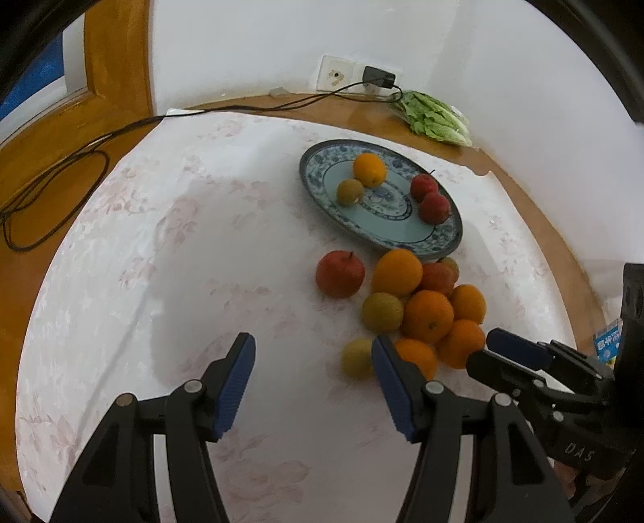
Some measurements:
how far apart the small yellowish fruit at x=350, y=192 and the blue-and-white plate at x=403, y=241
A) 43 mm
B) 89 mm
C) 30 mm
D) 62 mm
D) 62 mm
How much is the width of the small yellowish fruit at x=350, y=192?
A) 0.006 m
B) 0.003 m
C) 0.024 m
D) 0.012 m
C) 0.024 m
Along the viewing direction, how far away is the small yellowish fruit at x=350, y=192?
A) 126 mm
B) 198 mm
B) 198 mm
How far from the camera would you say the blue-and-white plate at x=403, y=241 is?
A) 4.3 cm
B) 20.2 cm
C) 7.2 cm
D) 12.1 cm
B) 20.2 cm
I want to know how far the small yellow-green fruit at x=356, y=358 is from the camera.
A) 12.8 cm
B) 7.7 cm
A) 12.8 cm
